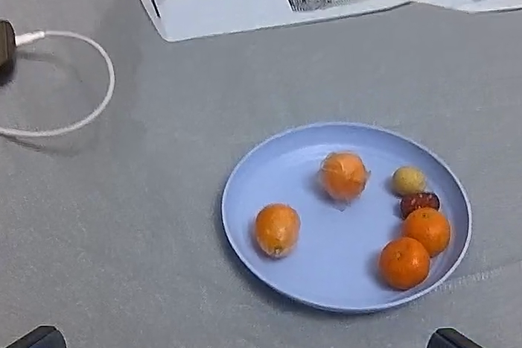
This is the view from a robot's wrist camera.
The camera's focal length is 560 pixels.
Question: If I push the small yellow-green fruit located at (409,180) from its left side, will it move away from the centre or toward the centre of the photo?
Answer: away from the centre

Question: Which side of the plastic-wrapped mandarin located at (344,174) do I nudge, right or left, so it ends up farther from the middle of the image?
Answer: left

